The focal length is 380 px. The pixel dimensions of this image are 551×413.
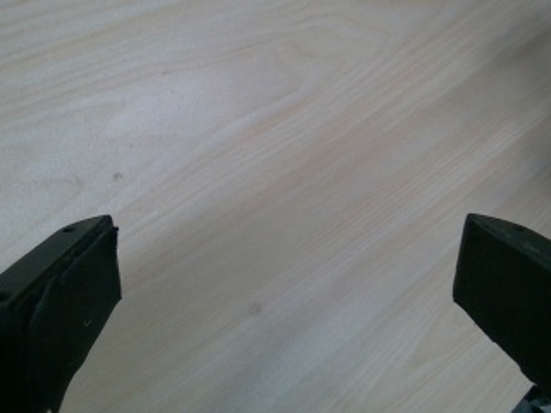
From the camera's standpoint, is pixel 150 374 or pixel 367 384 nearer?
pixel 150 374

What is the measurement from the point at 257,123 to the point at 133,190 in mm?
66

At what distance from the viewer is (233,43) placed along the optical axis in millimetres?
178

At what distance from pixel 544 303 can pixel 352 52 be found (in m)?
0.169

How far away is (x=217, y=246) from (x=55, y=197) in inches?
2.75

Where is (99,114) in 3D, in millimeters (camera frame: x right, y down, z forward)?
(-74, -38, 151)

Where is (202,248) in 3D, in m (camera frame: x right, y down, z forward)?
(-0.033, 0.019, 0.165)

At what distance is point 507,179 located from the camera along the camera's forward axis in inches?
9.94

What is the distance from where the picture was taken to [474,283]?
0.092 m

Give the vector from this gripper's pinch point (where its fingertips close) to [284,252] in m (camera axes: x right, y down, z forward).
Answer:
(0.003, 0.015, 0.068)

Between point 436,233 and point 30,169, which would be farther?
point 436,233

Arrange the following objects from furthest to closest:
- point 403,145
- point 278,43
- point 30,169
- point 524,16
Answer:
point 524,16 → point 403,145 → point 278,43 → point 30,169

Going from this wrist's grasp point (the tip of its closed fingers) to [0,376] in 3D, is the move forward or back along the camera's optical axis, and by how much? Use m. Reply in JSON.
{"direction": "back", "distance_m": 0.058}

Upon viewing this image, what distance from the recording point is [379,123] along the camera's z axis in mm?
212

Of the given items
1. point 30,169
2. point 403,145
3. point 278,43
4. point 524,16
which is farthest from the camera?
point 524,16

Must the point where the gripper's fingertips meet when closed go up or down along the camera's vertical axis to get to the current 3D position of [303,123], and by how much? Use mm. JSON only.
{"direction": "up", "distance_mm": 50}

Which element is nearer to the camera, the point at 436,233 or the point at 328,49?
the point at 328,49

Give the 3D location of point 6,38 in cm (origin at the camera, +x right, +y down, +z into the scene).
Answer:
(-10.5, -6.6, 13.8)

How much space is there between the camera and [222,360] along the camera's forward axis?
0.546 feet

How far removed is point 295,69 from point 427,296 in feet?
0.478

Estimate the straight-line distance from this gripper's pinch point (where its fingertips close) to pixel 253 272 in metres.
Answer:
0.066

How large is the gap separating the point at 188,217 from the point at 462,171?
17.1 cm

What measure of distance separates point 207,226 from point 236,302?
0.037m

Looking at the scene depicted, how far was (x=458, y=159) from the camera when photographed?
9.27 inches

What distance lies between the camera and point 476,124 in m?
0.244

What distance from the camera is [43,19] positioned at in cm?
14.4

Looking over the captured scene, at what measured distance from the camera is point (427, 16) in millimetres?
232
